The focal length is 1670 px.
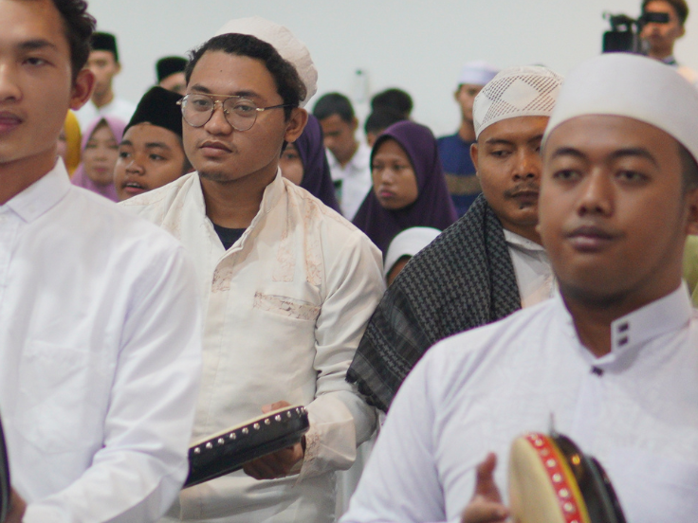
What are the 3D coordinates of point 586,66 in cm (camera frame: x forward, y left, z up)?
(212, -29, 24)

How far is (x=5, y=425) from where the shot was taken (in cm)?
217

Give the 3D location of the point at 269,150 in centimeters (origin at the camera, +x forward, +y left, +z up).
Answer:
(321, 15, 21)

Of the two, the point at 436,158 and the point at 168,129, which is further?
the point at 436,158

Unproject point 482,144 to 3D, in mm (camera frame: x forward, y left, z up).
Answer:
(2963, -230, 205)

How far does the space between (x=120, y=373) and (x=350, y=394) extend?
31.9 inches

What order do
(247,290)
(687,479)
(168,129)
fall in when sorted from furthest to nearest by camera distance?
(168,129), (247,290), (687,479)

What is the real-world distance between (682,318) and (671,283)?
4 centimetres

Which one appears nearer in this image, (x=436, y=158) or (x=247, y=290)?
(x=247, y=290)

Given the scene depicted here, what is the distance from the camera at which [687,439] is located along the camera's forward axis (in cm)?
198

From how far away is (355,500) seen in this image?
84.7 inches

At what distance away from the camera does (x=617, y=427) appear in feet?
6.59

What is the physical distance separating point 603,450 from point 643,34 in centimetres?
705

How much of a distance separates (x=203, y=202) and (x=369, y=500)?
1.26m

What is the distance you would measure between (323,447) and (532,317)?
78cm

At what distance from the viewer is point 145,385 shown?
2.21 m

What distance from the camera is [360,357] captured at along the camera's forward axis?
115 inches

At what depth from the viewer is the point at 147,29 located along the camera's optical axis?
1078 centimetres

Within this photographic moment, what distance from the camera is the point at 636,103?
6.75 feet

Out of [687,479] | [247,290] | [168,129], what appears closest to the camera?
[687,479]

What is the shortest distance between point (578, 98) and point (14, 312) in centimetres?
79

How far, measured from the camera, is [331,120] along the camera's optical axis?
9187 millimetres
